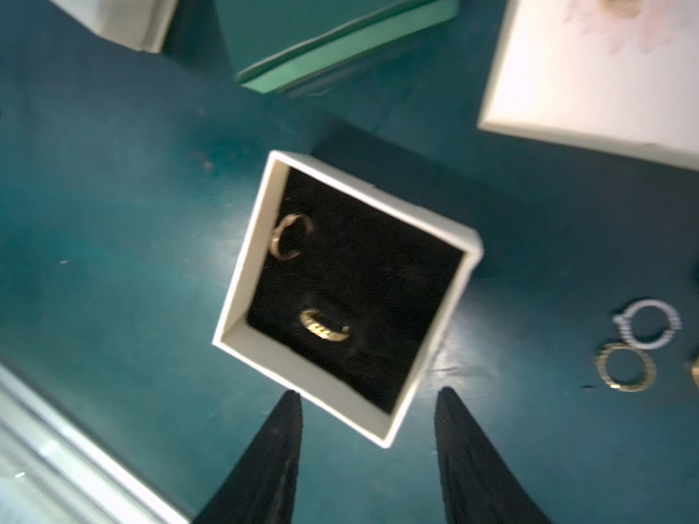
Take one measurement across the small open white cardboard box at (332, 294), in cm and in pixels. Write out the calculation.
Physical size ≈ 8.8 cm
Opposite edges: (240, 251), (440, 344)
Size in the image = √((440 - 240)² + (344 - 251)²) = 221 px
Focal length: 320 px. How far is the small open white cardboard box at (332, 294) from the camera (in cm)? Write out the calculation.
Depth = focal length × physical size / size in the image = 320 × 8.8 / 221 = 12.7 cm
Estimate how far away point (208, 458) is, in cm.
19.6
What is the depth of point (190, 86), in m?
0.164
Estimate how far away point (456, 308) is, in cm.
14.7
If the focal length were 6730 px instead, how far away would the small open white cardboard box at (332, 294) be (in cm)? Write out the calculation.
Depth = focal length × physical size / size in the image = 6730 × 8.8 / 221 = 268.0 cm
